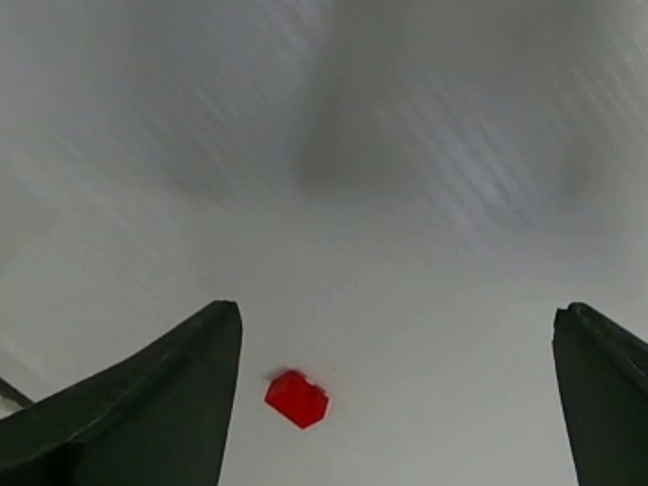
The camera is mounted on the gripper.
**Please tell me the depth of the surface at x=26, y=423 as seen from the camera. Answer in a sentence.**
The camera sees the surface at x=26, y=423 at a depth of 9.1 centimetres.

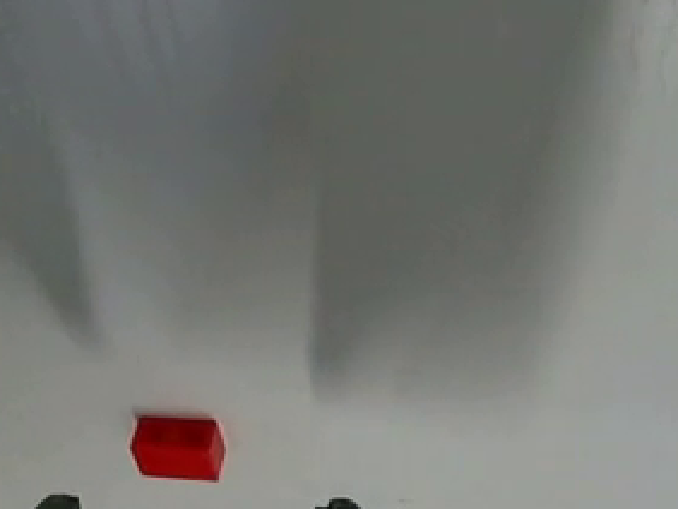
**Please tell me the depth of the surface at x=638, y=327 as seen from the camera. Answer in a sentence.**
The camera sees the surface at x=638, y=327 at a depth of 14.4 centimetres.

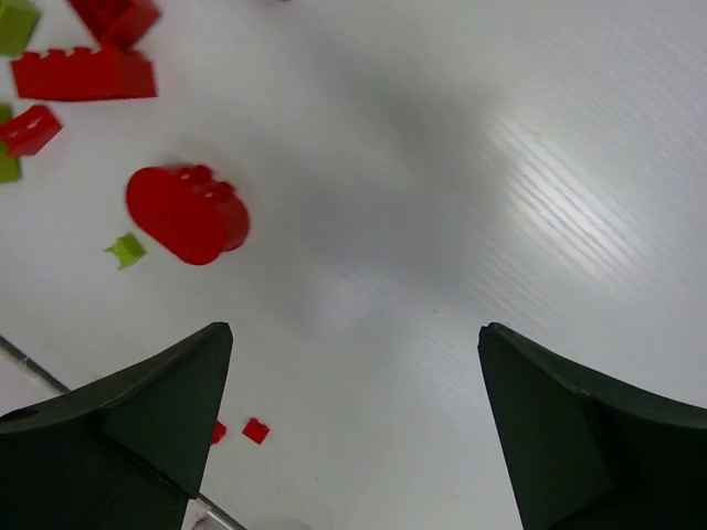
**Please tell me the depth of the surface at x=689, y=370 as seen from the camera. Answer in a sentence.**
The camera sees the surface at x=689, y=370 at a depth of 23.5 centimetres.

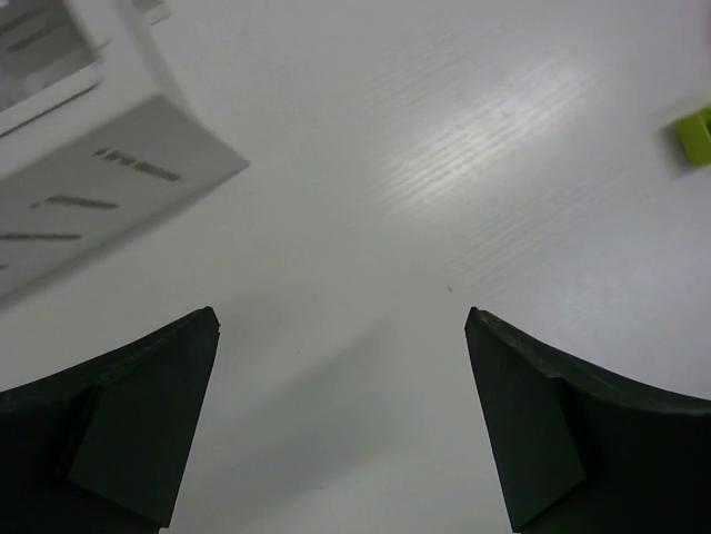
**Please tell me the depth of the surface at x=251, y=259 as seen from the camera. Answer in a sentence.**
The camera sees the surface at x=251, y=259 at a depth of 26.4 centimetres.

